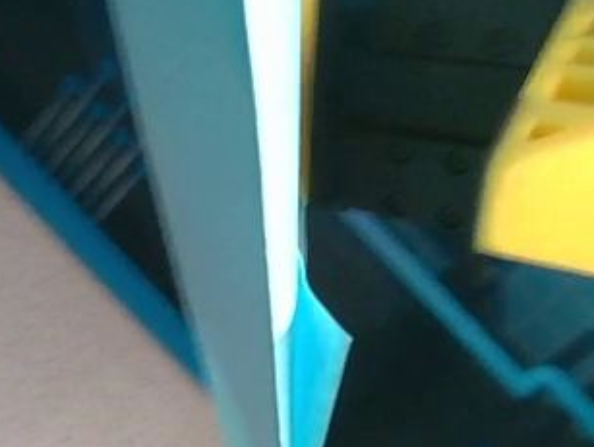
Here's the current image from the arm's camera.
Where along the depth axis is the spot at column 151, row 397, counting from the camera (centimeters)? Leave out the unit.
65
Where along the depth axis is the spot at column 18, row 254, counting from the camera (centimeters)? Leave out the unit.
66
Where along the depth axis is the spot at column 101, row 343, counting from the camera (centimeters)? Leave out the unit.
66
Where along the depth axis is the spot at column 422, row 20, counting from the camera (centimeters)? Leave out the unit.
19
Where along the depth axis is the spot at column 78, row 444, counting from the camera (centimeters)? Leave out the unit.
55
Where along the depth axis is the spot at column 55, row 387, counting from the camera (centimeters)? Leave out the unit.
58
